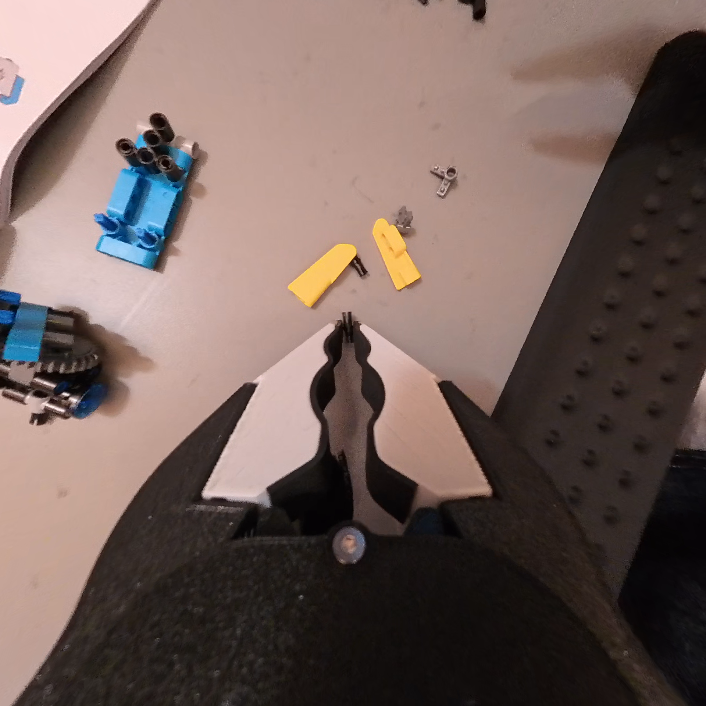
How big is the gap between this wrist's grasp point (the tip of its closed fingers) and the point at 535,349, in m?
0.110

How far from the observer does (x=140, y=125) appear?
0.133m

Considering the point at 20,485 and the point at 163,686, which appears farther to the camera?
the point at 20,485

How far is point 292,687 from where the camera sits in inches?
1.48

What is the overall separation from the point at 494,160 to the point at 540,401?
0.145 meters

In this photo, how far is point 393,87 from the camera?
16.5cm

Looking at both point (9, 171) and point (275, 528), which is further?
point (9, 171)

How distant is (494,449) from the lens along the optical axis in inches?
2.89

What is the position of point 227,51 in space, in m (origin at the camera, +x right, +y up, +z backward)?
(-0.062, 0.150, -0.147)

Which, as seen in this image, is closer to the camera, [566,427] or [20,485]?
[20,485]

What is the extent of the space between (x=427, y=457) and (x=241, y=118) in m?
0.178

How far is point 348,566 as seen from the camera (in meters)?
0.050

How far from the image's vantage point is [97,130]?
0.136 metres

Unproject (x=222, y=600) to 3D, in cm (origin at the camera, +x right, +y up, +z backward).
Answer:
(-2.0, -3.8, -4.5)

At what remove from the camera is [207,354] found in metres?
0.146

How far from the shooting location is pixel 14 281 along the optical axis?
0.129 meters

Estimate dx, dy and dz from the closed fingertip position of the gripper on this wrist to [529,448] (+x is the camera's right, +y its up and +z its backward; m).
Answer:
(0.095, -0.066, -0.007)

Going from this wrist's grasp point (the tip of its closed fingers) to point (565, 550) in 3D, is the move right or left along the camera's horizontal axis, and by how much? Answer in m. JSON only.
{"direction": "right", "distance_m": 0.039}

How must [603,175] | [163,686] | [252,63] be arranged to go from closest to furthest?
[163,686], [252,63], [603,175]

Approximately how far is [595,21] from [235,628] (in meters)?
0.344

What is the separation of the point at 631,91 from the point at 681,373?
19.0cm

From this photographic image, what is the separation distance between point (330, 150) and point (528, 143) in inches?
4.91

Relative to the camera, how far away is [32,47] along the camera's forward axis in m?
0.123

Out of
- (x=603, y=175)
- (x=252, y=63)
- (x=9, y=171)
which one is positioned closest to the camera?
(x=9, y=171)

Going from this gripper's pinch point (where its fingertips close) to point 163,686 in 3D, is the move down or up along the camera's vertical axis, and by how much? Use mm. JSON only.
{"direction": "down", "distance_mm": 57}

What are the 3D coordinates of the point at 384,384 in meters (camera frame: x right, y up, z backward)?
(0.010, -0.010, -0.094)

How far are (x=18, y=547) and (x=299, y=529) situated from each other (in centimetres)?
12.0
